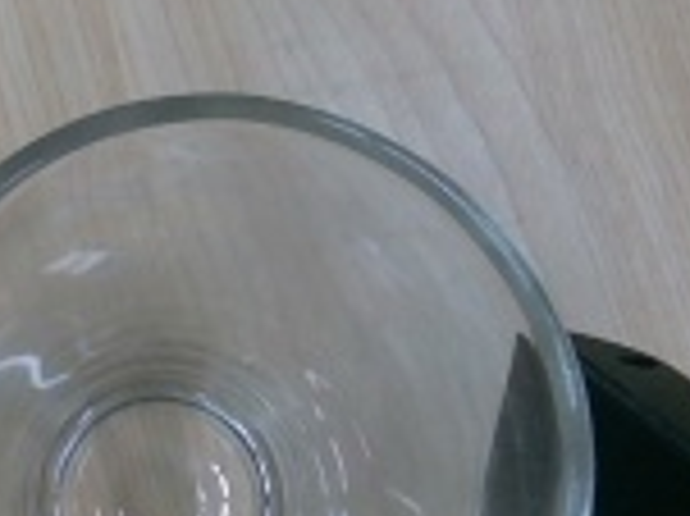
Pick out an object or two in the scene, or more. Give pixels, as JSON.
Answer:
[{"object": "clear glass", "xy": [226, 454]}]

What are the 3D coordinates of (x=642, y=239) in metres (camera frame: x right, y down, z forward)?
(0.060, -0.003, 0.228)

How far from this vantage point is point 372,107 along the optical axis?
0.222m

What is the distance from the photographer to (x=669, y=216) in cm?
23.1

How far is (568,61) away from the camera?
0.238 m

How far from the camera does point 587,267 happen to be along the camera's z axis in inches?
8.77

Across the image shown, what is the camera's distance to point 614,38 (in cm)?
24.2

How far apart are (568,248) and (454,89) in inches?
1.64

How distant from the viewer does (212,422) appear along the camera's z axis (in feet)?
0.577

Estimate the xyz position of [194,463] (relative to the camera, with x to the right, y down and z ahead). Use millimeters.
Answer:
(-27, 37, 175)

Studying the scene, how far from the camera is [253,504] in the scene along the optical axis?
0.175 meters

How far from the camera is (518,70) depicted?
23.4cm

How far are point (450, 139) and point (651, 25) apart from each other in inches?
2.16

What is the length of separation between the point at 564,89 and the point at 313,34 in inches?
2.19
